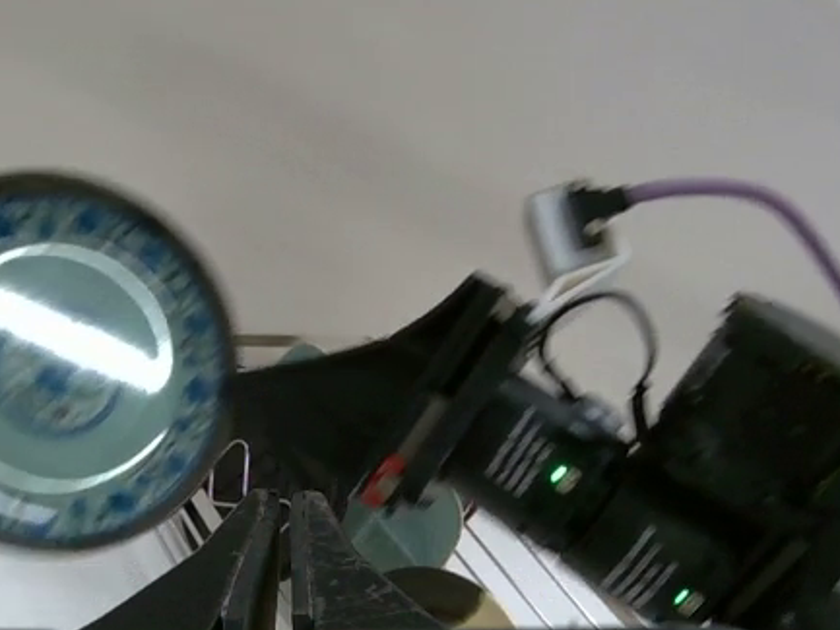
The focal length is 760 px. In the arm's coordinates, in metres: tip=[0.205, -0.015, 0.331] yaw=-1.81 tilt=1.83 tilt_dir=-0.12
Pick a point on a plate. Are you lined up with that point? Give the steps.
Plate: pixel (49, 367)
Where the gripper would land if lowered straight down: below the picture
Offset right in the picture ≈ -0.065 m
Offset up in the picture ≈ 0.150 m
Picture right, in the arm's axes = (cos(yaw), sin(yaw)) = (cos(-1.81), sin(-1.81)) = (-0.237, -0.972)
Picture up, in the arm's axes = (-sin(yaw), cos(yaw)) = (0.972, -0.237)
Move = offset right × picture right + offset up × picture up = -0.065 × (-0.237, -0.972) + 0.150 × (0.972, -0.237) = (0.161, 0.028) m
New position = tip + move = (0.205, -0.015) + (0.161, 0.028) = (0.366, 0.013) m
Length of the move = √(0.161² + 0.028²) = 0.163 m
Lined up (within 0.02 m)? 0.163 ≥ 0.02, so no
